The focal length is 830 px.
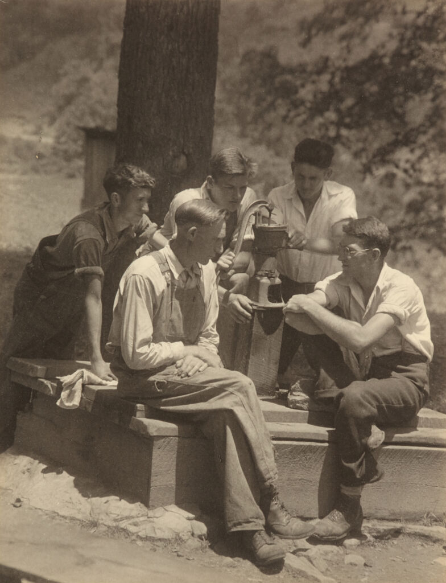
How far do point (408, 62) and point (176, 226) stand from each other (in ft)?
15.9

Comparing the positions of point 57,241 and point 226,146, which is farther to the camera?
point 226,146

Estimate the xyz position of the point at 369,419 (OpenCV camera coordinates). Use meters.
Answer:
(0.81, 0.70, 4.58)

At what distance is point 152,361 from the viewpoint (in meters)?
4.33

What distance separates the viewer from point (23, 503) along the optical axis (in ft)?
15.7

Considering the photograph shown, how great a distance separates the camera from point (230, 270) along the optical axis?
5.23 m

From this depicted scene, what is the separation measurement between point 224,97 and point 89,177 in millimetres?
1754

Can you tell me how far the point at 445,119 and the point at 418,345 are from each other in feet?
14.6

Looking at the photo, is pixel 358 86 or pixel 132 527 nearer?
pixel 132 527

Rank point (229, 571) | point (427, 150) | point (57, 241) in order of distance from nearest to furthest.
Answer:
point (229, 571) → point (57, 241) → point (427, 150)

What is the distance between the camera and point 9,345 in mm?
5523

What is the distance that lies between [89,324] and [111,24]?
5.41m

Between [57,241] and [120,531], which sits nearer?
[120,531]

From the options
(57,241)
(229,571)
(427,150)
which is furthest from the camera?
(427,150)

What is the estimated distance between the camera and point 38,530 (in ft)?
14.5

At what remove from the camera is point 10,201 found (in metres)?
9.45

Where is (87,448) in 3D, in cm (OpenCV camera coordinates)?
(-81, 94, 497)

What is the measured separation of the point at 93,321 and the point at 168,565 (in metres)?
1.53

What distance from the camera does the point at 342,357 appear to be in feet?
15.9

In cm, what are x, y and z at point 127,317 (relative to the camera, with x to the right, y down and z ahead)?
(-50, 14, 432)

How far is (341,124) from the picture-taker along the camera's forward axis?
28.9ft

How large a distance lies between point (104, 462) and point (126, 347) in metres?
0.91

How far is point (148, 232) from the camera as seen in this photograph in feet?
18.8
